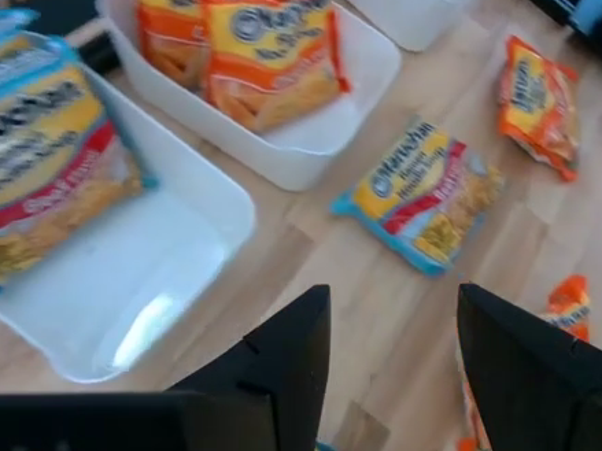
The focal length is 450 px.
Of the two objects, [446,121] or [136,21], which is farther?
[446,121]

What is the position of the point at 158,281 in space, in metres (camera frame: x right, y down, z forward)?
(-0.101, 0.040, 0.331)

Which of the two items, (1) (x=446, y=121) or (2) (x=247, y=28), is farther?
(1) (x=446, y=121)

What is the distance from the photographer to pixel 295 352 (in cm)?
7.1

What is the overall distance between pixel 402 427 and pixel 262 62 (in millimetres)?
291

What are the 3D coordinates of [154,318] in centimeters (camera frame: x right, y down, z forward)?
(-10.0, 6.5, 32.0)

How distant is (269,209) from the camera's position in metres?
0.373

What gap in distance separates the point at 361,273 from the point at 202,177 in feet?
0.494

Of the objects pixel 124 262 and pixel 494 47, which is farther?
pixel 494 47

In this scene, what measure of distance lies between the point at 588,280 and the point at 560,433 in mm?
441

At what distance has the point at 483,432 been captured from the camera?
31.6cm

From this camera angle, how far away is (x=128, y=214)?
34.3 centimetres

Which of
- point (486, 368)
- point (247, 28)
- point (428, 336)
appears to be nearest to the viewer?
point (486, 368)

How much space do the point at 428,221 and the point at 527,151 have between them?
182 millimetres

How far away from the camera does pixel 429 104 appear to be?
456 mm

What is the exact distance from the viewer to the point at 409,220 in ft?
1.184

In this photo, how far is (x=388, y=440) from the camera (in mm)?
323

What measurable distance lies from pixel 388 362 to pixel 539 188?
258 millimetres

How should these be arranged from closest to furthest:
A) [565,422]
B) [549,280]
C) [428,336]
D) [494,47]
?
1. [565,422]
2. [428,336]
3. [549,280]
4. [494,47]

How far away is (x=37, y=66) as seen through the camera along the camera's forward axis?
0.257 meters

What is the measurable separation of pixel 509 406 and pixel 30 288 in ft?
1.045

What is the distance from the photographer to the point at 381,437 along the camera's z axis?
0.323 metres

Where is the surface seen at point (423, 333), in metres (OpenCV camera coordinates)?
(0.102, 0.090, 0.360)
